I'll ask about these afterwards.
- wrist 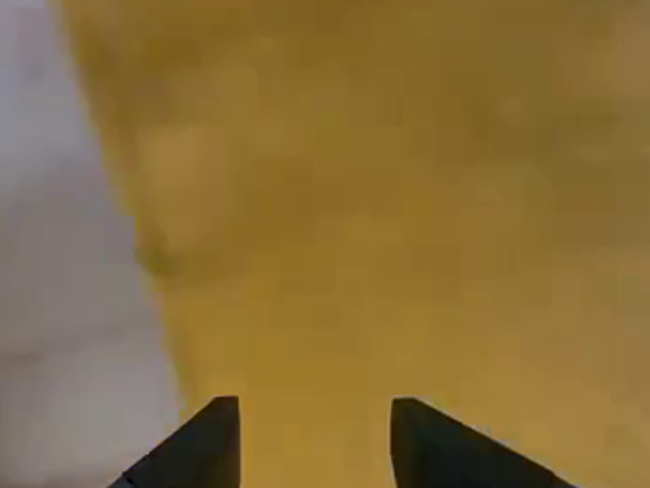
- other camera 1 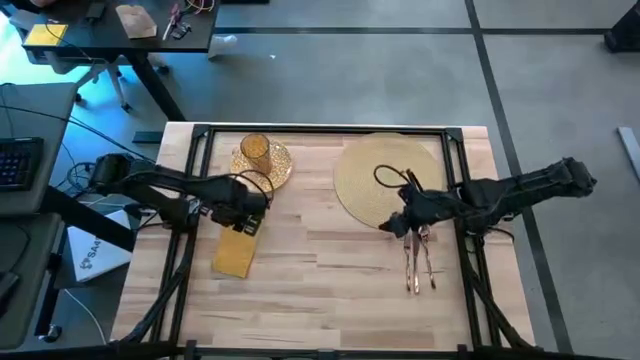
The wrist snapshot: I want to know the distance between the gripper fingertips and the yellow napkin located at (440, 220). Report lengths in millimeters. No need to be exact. About 58 mm straight-line.
